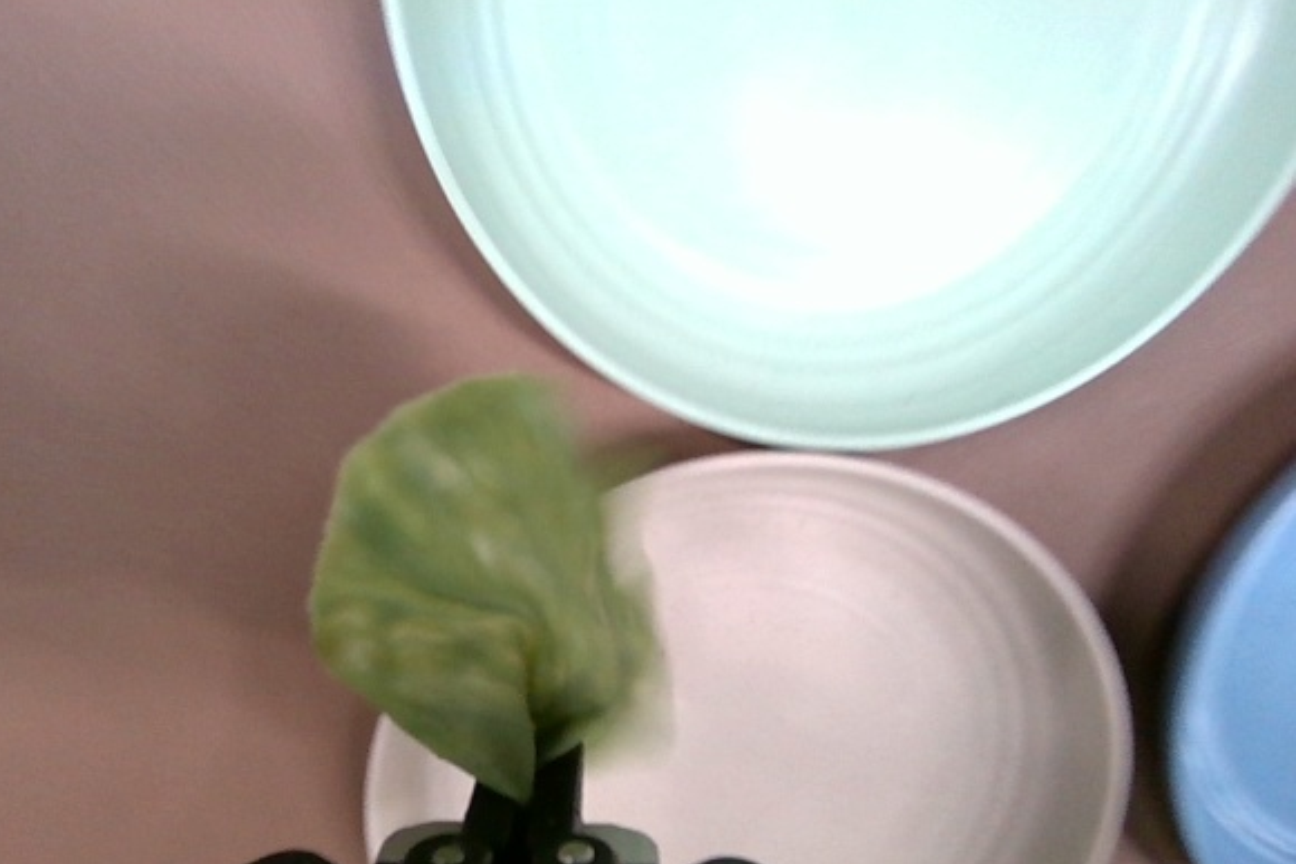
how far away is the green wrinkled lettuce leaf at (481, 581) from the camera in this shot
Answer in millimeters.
The depth is 142 mm.
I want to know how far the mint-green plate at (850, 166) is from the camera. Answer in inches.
Close to 7.7 in.
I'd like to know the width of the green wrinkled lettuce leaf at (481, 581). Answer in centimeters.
The green wrinkled lettuce leaf at (481, 581): about 6.1 cm.
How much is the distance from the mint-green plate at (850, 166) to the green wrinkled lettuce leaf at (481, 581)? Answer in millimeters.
Close to 130 mm.
